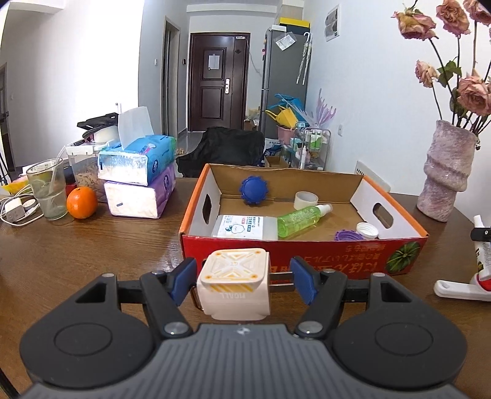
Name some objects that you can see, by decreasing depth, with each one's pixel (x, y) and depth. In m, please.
1. orange cardboard box: [354, 199], 0.451 m
2. white tape roll: [303, 199], 0.442 m
3. white plastic lid: [324, 209], 0.393 m
4. tissue pack: [124, 199], 0.354 m
5. white plastic lid: [369, 231], 0.351 m
6. white plastic lid: [92, 148], 0.343 m
7. green bottle: [288, 224], 0.339 m
8. purple plastic ring: [343, 235], 0.335 m
9. orange fruit: [82, 202], 0.335 m
10. tissue pack: [145, 159], 0.324 m
11. white plastic lid: [242, 267], 0.123 m

